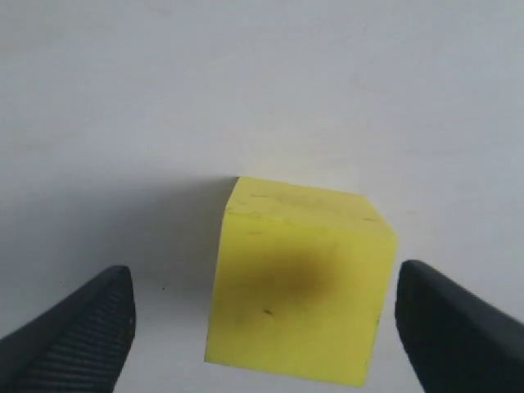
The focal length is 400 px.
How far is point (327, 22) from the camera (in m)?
0.181
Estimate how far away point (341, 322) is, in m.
0.145
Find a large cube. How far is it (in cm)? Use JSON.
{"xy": [306, 254], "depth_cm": 14.0}
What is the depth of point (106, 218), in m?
0.204
